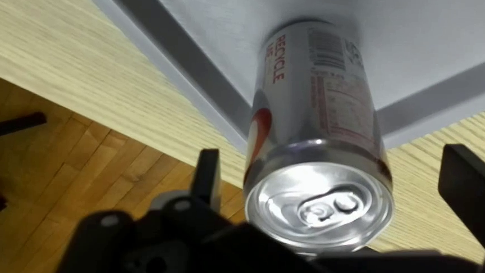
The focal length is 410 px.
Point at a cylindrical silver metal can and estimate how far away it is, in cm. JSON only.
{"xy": [318, 178], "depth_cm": 14.1}
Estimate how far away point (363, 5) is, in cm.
21.0
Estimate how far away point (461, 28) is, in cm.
21.4
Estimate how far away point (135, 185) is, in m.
1.408
